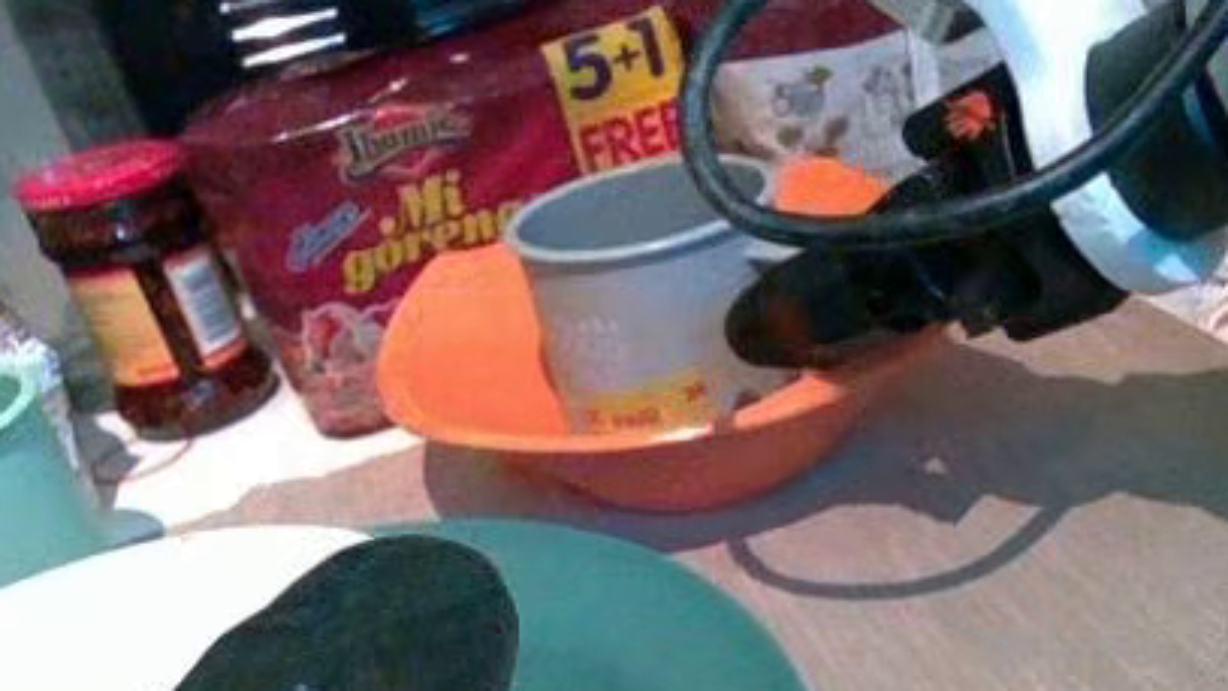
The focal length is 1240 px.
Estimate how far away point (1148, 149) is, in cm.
23.6
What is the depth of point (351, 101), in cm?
41.6
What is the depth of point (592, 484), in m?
0.33
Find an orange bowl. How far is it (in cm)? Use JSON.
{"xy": [463, 366], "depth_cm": 38.1}
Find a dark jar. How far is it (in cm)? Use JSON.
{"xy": [113, 209], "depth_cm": 43.4}
